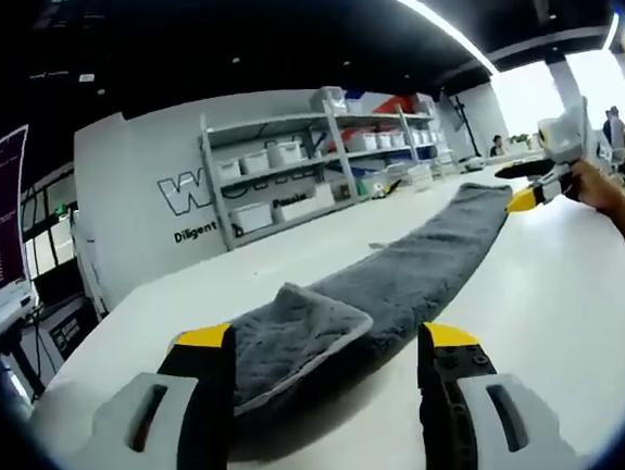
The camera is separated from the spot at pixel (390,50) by 9 feet.
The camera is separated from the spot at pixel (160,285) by 2 feet.
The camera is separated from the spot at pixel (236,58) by 6 feet.
